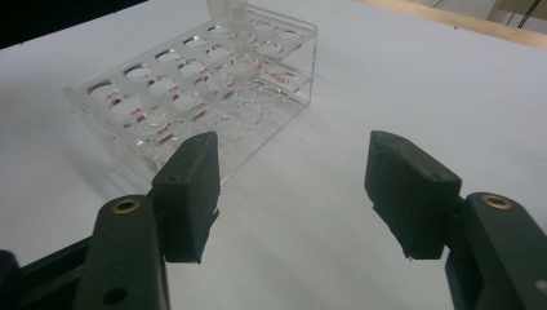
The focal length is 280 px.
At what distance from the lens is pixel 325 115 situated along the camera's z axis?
0.250 metres

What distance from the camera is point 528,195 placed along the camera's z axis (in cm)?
19.1

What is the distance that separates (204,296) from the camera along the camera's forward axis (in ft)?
0.505

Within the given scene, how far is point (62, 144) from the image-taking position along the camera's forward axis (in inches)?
9.23

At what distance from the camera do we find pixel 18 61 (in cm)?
32.2

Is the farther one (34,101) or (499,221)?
(34,101)

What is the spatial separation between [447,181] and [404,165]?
0.012 m

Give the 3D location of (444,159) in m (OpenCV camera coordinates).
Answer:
(0.131, 0.004, 0.214)

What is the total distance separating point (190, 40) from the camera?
205 millimetres

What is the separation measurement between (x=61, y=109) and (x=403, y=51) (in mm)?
363

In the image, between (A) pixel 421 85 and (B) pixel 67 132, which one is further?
(A) pixel 421 85

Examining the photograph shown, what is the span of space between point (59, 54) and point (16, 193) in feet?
0.678

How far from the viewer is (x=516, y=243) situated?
0.055 meters

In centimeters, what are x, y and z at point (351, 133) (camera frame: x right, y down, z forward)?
(6.5, -1.8, 23.4)

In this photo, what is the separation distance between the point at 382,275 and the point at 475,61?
0.272 meters

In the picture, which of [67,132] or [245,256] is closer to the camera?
[245,256]

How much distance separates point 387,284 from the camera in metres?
0.155

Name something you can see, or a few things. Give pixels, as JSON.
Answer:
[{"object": "clear rack", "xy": [200, 84]}]
